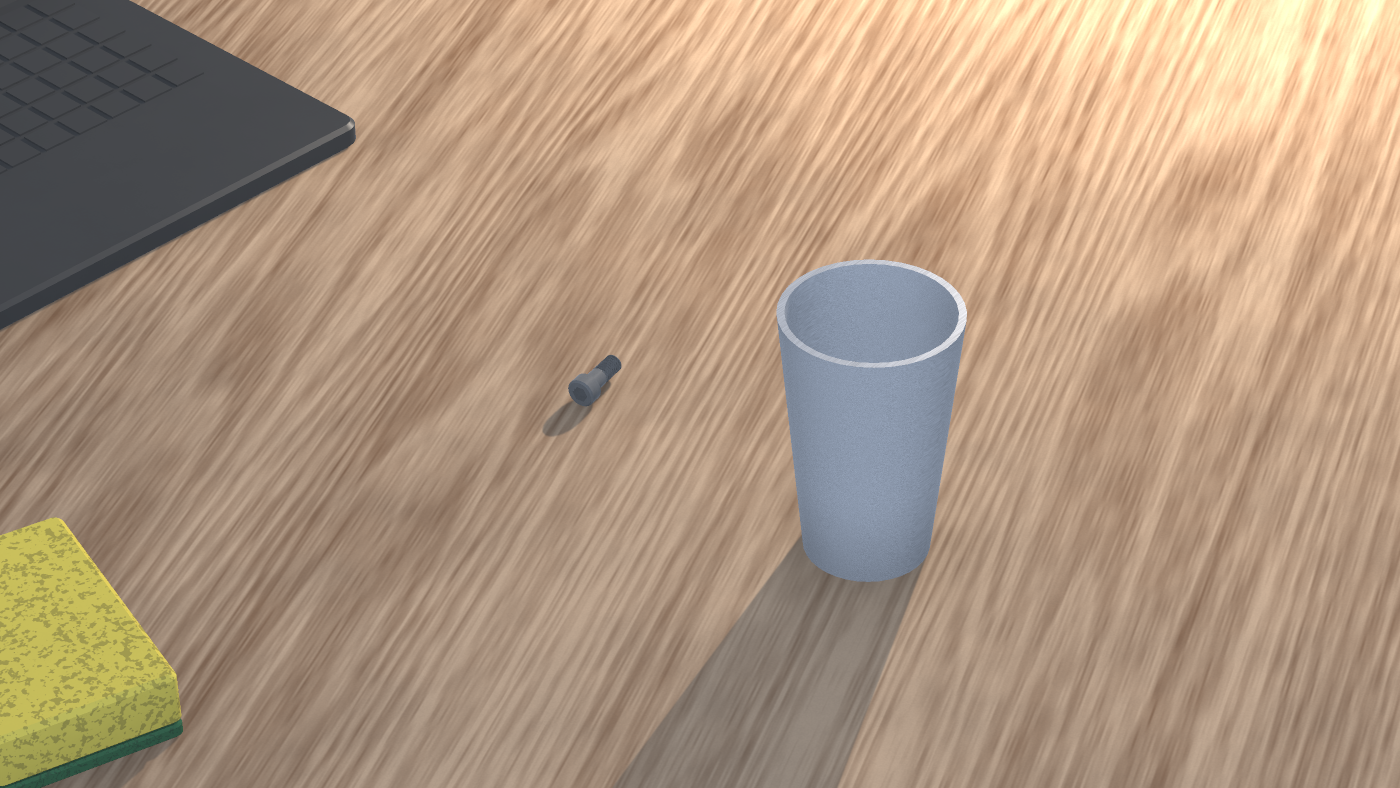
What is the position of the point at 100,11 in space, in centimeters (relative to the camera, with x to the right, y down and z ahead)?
(-28.6, -18.2, 172.9)

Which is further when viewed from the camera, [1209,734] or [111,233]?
[111,233]

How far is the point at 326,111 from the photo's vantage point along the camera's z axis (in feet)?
5.425

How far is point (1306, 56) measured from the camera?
170.9cm

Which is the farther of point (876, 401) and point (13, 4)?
point (13, 4)

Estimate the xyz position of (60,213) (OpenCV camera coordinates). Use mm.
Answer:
(-280, -79, 1586)

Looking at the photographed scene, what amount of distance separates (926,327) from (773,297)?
0.181m

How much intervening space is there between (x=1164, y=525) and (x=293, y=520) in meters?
0.342

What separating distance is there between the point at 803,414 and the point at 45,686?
0.967 feet

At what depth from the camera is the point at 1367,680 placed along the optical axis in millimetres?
1343

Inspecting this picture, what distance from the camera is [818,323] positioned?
1381mm

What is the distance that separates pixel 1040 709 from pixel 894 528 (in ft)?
0.308

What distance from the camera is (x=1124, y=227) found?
159.1cm

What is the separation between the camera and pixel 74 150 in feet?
5.342

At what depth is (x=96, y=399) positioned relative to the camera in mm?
1494

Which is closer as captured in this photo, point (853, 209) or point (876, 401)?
point (876, 401)

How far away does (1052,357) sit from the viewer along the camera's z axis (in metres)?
1.512
